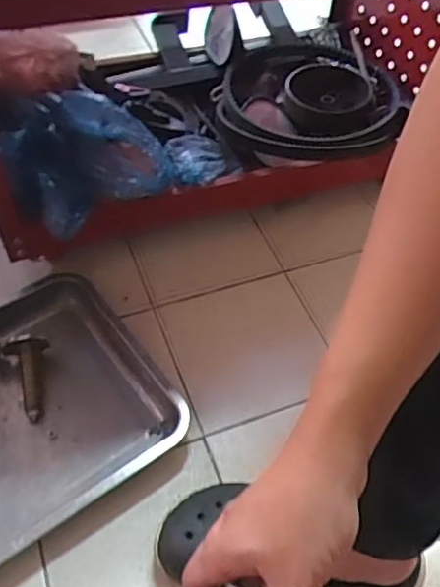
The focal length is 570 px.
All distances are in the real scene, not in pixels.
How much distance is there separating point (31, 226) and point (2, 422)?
22.8 cm

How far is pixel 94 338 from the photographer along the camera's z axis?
2.346 ft

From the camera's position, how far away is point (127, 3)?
503 mm

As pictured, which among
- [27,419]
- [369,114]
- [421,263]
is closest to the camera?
[421,263]

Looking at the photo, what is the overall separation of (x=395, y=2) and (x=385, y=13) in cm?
3.7

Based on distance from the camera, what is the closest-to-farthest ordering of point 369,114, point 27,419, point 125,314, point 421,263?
point 421,263 < point 27,419 < point 125,314 < point 369,114

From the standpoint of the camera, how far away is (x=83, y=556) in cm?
56.4

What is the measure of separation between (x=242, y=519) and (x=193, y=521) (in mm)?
291

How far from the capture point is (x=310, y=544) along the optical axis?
267 mm

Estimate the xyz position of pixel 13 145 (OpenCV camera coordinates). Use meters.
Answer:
(-0.234, -0.168, 0.650)

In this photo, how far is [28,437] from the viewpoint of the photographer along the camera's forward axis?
63.3 cm

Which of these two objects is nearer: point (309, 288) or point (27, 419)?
point (27, 419)

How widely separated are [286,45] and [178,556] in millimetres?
750

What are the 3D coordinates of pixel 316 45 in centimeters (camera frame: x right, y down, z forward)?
(15.4, -39.7, 90.6)

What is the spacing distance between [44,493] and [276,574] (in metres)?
0.390

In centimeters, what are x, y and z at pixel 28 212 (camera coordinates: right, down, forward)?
(-22.1, -9.3, 66.0)

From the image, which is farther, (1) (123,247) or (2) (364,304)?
(1) (123,247)

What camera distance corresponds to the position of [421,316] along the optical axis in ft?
0.823

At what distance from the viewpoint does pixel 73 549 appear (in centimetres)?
56.8

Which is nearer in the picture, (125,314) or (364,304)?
(364,304)

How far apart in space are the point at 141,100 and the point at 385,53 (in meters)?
0.426

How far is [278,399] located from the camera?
0.691 metres

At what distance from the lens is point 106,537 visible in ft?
1.898
